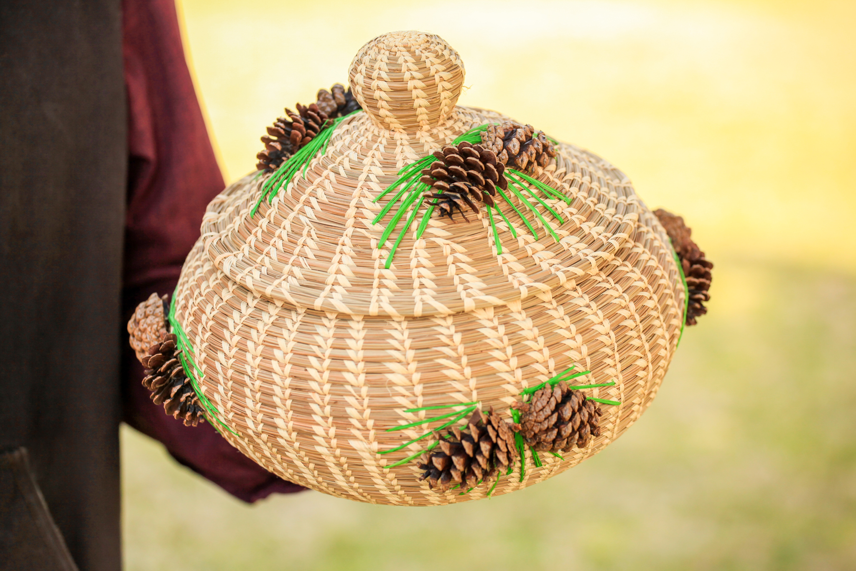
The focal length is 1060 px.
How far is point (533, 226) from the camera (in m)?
0.658
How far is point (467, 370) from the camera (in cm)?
63.1
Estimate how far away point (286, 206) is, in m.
0.674
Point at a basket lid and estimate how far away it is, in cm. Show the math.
Position in the image: (445, 254)
Endpoints: (205, 216), (640, 203)
Apparent span = sqrt((640 - 205)^2 + (216 - 203)^2) = 435 px
True span: about 27.0 cm
Distance = focal length * true span / apparent span = 1060 * 27.0 / 435 = 65.8 cm
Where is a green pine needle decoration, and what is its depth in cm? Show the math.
Position in the image: (419, 188)
Endpoints: (373, 200), (570, 198)
Apparent span = sqrt((570 - 373)^2 + (200 - 198)^2) = 197 px
True span: about 12.2 cm
Distance = focal length * true span / apparent span = 1060 * 12.2 / 197 = 65.6 cm
